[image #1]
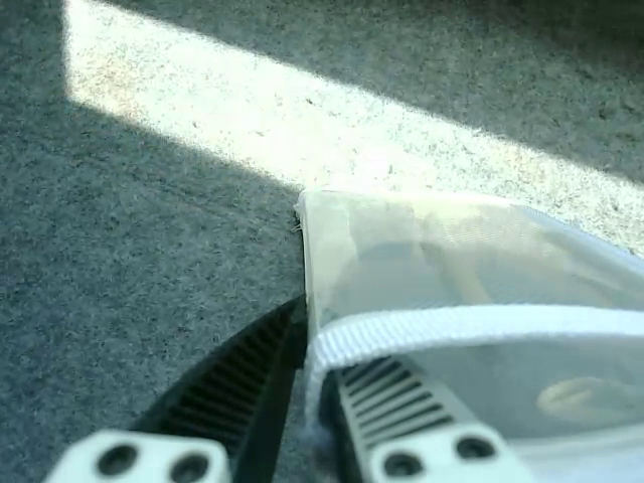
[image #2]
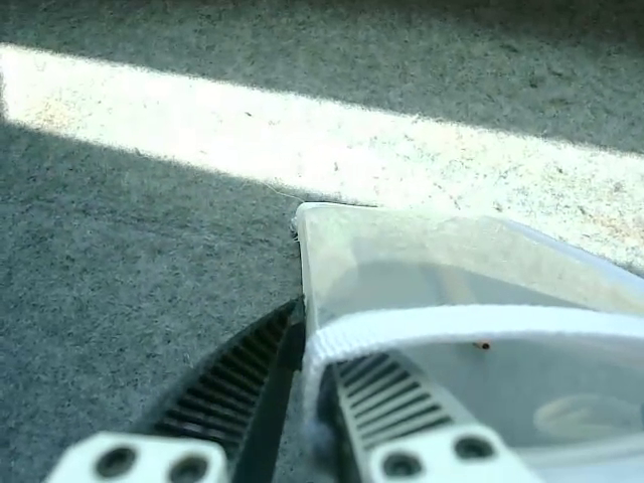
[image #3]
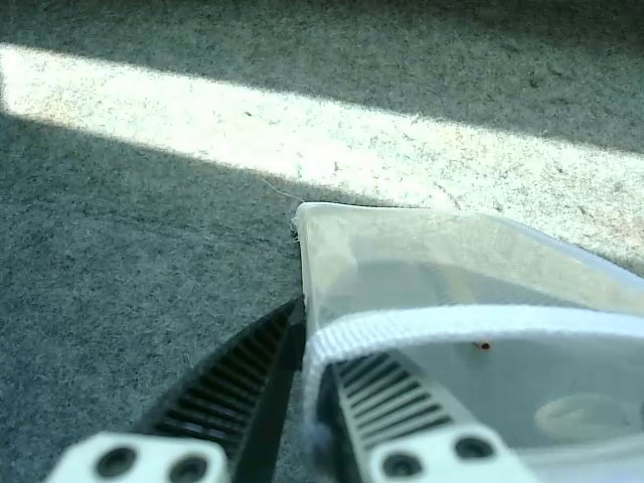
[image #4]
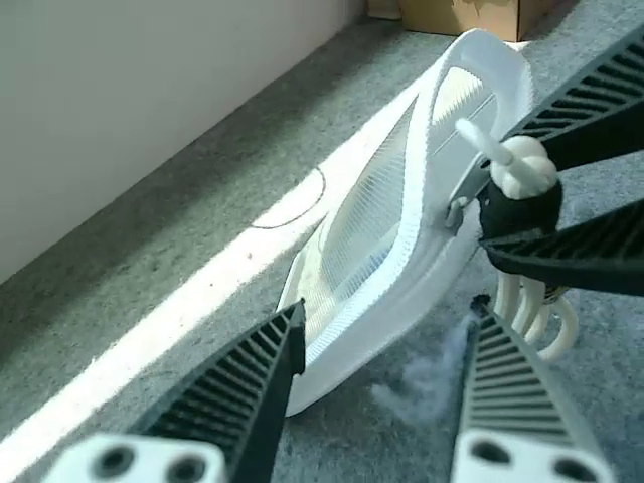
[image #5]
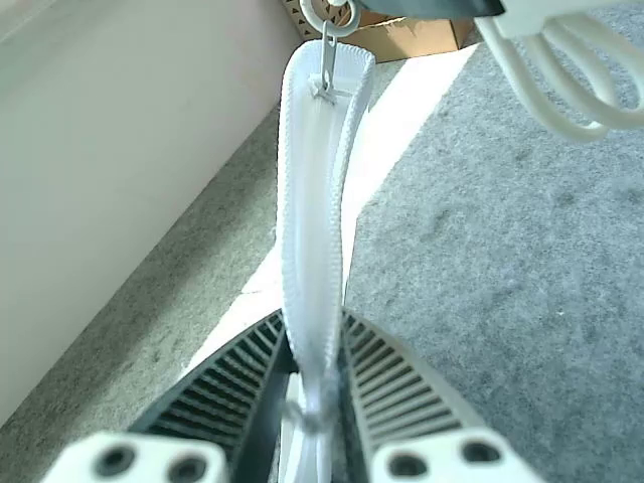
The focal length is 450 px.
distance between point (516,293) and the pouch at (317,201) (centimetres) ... 19.3
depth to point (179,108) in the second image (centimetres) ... 31.7
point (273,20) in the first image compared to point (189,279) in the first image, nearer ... point (189,279) in the first image
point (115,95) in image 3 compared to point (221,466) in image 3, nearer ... point (221,466) in image 3
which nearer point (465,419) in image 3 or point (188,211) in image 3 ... point (465,419) in image 3
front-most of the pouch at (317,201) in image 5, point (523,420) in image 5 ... pouch at (317,201) in image 5
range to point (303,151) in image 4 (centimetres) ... 45.7
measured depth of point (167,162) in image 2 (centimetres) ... 30.5
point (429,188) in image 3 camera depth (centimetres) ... 30.1
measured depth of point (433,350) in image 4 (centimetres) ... 27.7
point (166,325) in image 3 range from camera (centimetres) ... 27.3
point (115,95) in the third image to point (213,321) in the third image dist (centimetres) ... 17.6
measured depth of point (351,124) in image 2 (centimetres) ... 31.4
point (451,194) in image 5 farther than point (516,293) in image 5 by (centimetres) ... 7.7
